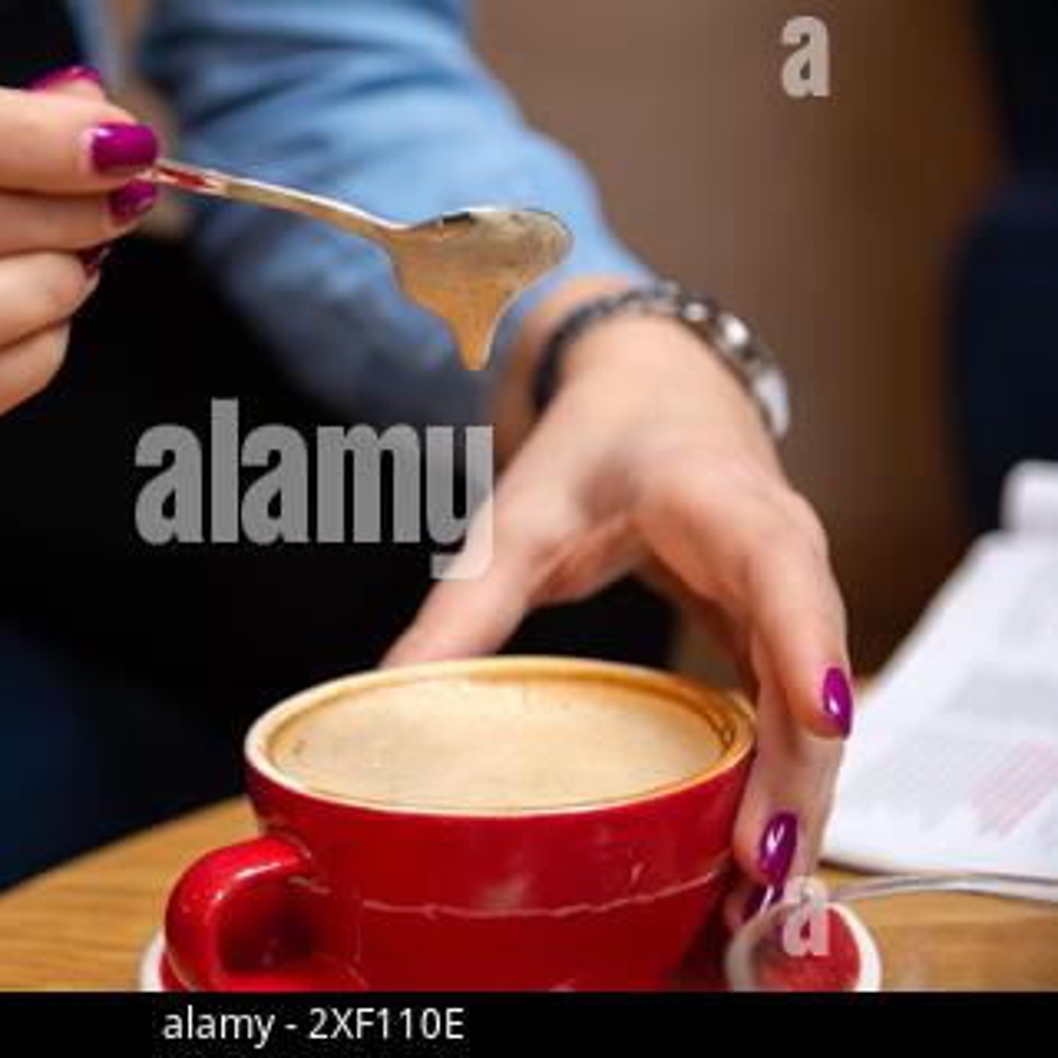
the red coffee cup depth (from camera): 21.8 inches
3D dist pixel [1053, 636] to the wristwatch at [695, 322]: 4.7 inches
depth to the white saucer at [735, 957]: 22.8 inches
depth to the wristwatch: 29.1 inches
pixel [428, 137] depth estimate: 33.0 inches
pixel [1053, 636] camera range: 29.7 inches
